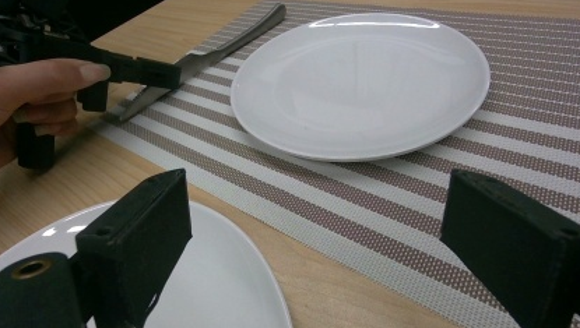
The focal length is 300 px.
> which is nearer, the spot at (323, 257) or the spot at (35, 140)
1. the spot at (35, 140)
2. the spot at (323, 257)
2
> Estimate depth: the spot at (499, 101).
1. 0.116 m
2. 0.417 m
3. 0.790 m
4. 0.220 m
4
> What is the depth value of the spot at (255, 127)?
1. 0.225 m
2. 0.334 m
1
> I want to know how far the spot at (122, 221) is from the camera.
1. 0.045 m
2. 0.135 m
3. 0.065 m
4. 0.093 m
3
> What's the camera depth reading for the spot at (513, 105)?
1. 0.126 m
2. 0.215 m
2
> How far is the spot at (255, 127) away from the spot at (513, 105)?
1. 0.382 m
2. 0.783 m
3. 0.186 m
3
